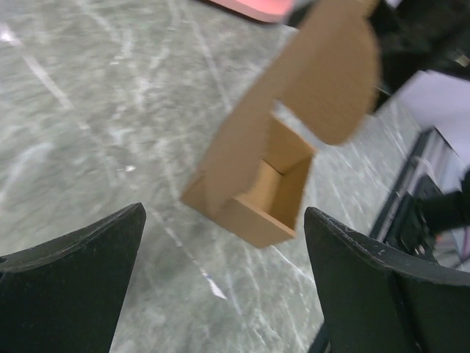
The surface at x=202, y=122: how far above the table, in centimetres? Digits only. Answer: 0.0
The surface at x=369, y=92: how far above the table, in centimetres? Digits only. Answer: 20.1
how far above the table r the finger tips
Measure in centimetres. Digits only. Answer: 13.1
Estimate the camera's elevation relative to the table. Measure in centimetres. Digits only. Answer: 25.9
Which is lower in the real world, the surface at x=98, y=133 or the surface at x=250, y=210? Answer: surface at x=98, y=133
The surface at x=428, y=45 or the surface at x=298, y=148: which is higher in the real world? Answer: surface at x=428, y=45
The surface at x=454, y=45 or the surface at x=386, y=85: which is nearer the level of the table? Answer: surface at x=386, y=85
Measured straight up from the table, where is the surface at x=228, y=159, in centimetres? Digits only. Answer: 10.6
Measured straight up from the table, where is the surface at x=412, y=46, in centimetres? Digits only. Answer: 19.3
